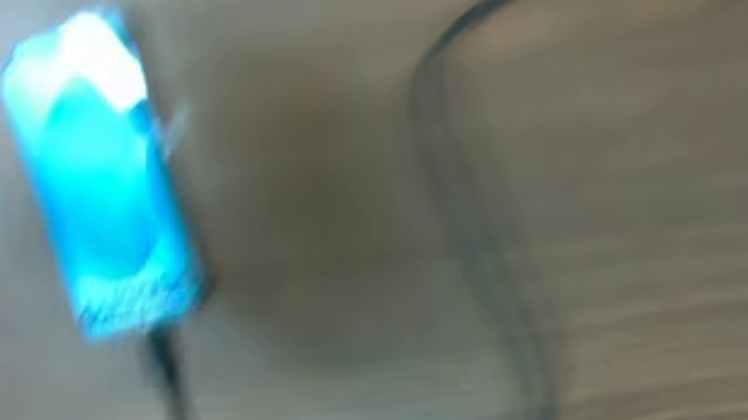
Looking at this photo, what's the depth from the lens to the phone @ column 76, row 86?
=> around 37.8 centimetres
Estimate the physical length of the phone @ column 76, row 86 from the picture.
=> around 15.2 centimetres
